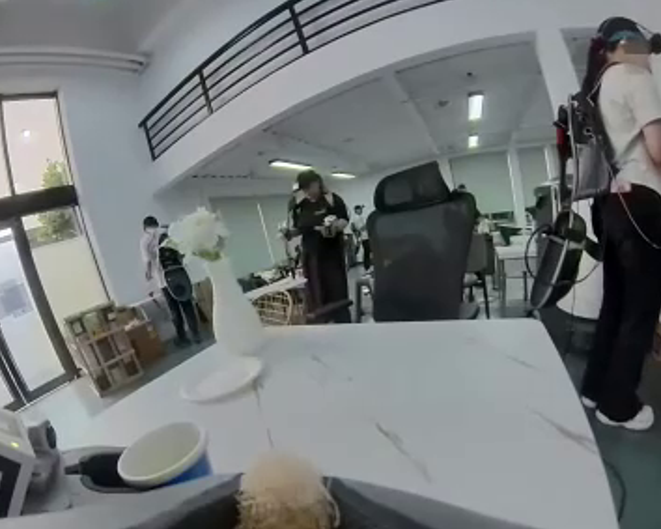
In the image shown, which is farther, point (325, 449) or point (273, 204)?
point (273, 204)

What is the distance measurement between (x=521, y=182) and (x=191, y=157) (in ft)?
20.199

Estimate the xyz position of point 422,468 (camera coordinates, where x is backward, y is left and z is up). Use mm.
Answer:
(-200, -87, -170)

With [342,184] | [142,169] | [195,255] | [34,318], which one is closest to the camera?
[195,255]

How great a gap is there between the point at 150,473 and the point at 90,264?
462.9 centimetres

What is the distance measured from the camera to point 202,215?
1.580ft

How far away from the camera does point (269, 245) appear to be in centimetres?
630.4

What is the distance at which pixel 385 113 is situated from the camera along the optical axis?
4007 mm

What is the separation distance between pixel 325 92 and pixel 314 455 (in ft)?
10.543

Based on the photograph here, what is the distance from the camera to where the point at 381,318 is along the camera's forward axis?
132.3 cm

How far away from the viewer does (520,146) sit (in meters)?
5.486

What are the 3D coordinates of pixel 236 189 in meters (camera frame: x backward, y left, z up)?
(-5.696, 1.884, 1.590)

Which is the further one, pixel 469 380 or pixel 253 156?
pixel 253 156

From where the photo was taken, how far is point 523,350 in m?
0.357

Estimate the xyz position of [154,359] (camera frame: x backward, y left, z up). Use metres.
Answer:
(-2.975, 2.220, -1.118)

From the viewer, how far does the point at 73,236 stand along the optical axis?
10.495ft

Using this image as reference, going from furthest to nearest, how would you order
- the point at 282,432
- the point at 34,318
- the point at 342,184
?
the point at 342,184 → the point at 34,318 → the point at 282,432

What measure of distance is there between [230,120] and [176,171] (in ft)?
4.053

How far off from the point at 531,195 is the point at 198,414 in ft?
22.981

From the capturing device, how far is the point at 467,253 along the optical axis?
1081mm

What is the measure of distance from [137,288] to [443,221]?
163.54 inches

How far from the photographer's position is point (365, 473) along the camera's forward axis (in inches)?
8.04

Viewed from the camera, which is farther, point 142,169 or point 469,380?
point 142,169
